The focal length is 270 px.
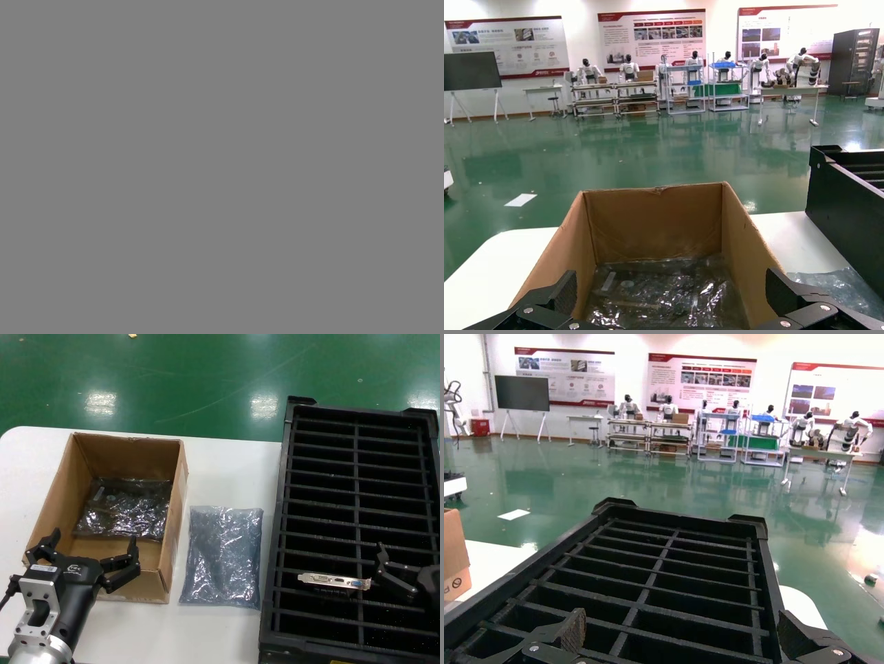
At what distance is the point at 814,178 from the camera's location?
0.565m

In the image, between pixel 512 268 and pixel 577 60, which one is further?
pixel 577 60

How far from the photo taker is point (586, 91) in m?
6.436

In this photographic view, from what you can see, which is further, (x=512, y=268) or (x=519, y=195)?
(x=519, y=195)

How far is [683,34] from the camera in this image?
6.609 meters

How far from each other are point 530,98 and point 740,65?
16.435ft

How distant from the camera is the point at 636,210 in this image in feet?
1.501

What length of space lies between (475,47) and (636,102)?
12.523 feet

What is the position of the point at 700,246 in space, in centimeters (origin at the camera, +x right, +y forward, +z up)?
(6.9, 48.4, -14.9)

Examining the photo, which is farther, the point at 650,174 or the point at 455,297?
the point at 650,174

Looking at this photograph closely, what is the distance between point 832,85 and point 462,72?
8422mm

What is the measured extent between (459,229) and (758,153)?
3.233 meters

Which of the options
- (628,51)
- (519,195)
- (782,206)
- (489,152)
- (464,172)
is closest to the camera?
(782,206)

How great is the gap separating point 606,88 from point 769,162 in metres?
4.348

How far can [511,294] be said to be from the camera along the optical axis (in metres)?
0.434

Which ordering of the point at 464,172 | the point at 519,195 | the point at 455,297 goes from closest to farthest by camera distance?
the point at 455,297, the point at 519,195, the point at 464,172

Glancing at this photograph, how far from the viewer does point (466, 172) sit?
3.479 m

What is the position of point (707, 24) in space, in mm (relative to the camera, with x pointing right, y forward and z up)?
(1108, 6533, 3392)

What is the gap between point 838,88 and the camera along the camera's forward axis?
636.1cm

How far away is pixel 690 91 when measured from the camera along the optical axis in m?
6.397

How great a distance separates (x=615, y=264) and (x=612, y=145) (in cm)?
383.2

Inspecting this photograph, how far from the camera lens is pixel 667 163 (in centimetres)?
330.7

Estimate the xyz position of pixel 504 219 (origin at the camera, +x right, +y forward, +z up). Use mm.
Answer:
(-1376, 2340, -484)
